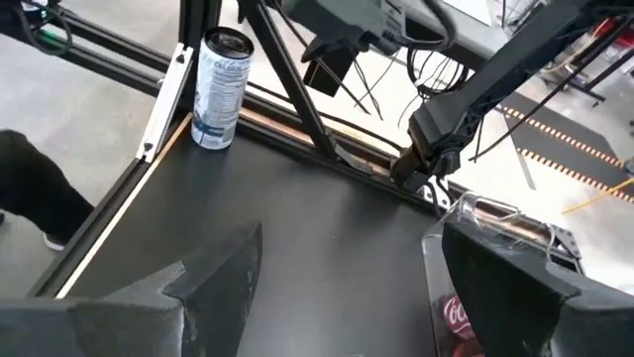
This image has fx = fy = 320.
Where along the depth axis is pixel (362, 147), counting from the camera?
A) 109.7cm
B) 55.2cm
B
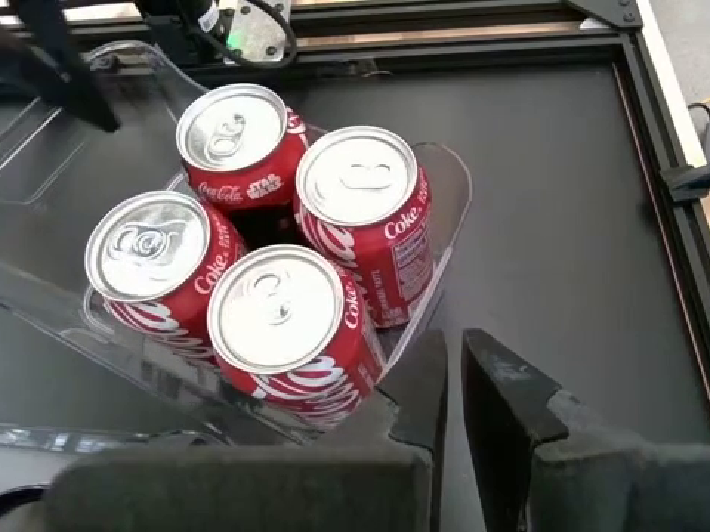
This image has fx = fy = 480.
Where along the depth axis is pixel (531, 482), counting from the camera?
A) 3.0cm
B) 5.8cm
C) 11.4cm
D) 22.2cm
B
